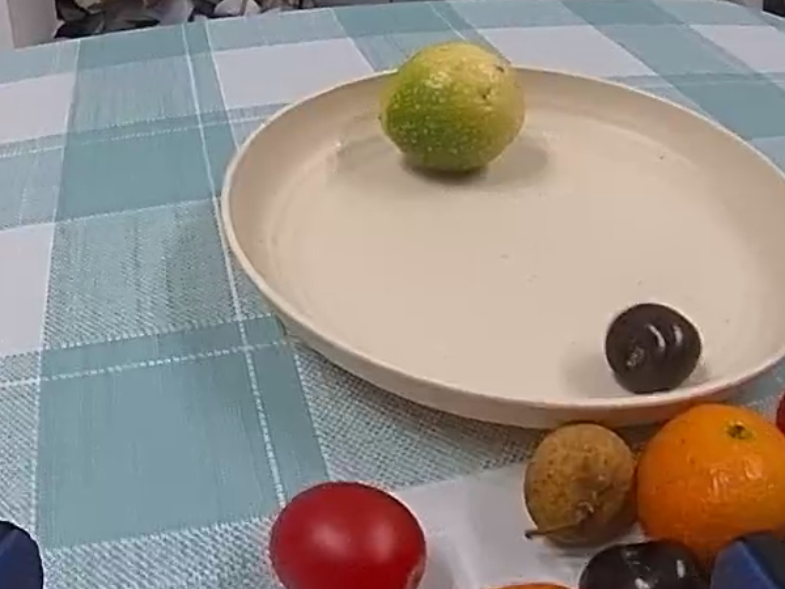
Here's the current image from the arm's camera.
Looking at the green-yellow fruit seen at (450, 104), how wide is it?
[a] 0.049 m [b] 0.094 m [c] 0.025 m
a
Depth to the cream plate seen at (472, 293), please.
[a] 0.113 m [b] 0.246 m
b
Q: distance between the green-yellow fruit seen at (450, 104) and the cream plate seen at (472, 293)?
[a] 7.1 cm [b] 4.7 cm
a
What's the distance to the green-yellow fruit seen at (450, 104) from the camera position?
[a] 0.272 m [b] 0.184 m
a
